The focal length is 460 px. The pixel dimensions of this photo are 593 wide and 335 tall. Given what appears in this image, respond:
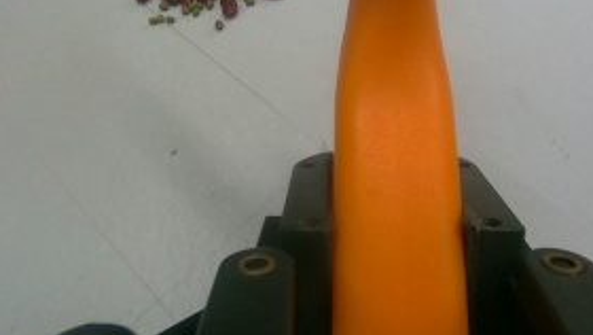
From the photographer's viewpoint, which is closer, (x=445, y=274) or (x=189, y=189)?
(x=445, y=274)

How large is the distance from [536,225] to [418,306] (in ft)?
0.437

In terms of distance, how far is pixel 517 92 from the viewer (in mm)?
213

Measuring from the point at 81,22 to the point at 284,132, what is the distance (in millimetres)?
139

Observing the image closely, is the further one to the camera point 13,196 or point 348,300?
point 13,196

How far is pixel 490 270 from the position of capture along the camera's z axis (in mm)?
74

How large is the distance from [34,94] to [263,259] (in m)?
0.215

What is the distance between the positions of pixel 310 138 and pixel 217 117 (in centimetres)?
4.7

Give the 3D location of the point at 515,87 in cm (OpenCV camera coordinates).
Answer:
(10.6, -3.9, 21.4)

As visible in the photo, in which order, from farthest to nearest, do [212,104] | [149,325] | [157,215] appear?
[212,104], [157,215], [149,325]

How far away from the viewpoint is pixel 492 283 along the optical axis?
75 mm

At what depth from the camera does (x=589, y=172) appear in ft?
0.619

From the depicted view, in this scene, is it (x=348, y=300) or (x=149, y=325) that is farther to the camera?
(x=149, y=325)

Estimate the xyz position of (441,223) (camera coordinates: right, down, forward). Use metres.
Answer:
(0.025, 0.010, 0.078)

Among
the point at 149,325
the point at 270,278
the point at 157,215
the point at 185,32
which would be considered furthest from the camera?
the point at 185,32

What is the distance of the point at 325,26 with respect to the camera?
0.806 feet

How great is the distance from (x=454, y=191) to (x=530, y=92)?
6.31 inches

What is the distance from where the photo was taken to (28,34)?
10.41 inches

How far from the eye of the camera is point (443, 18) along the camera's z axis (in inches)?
9.48

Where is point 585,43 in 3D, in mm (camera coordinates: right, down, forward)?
(149, -64, 223)

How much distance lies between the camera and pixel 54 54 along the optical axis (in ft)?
0.837

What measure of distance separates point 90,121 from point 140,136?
0.028 m

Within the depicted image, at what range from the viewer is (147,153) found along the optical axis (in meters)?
0.217
